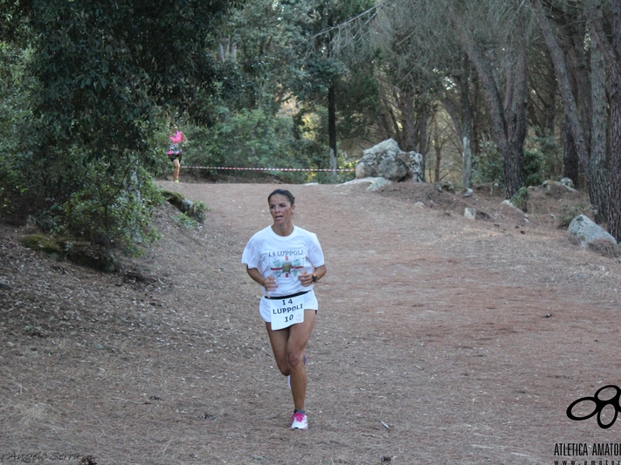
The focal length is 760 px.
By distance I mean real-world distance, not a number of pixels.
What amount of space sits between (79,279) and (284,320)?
199 inches

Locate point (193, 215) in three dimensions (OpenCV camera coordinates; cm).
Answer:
(-264, -37, 1711)

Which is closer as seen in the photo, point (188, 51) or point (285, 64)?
point (188, 51)

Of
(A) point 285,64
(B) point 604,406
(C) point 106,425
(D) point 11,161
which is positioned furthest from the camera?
(A) point 285,64

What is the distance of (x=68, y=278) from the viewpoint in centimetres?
951

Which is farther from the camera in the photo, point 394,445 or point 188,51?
point 188,51

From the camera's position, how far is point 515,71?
85.6 ft

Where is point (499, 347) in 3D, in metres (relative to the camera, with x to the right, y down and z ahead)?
(2.16, 1.32, 8.72)

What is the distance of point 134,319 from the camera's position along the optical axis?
8.72 metres

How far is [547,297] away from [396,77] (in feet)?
76.7

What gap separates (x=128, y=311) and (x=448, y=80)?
29.1 metres

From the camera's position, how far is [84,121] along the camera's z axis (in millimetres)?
6381

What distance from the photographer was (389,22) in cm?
1995

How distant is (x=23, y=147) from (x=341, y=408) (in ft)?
16.3

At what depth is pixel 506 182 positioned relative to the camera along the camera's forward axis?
80.9ft

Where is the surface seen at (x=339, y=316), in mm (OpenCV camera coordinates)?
(400, 1165, 10557)

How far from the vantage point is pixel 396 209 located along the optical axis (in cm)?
2012

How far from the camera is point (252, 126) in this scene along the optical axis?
3052 cm

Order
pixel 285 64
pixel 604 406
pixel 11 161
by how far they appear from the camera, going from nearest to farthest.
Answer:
1. pixel 604 406
2. pixel 11 161
3. pixel 285 64

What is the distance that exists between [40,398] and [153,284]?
16.9ft

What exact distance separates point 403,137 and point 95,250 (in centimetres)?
3561

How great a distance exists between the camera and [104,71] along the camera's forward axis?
20.0ft

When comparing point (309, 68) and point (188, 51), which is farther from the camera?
point (309, 68)
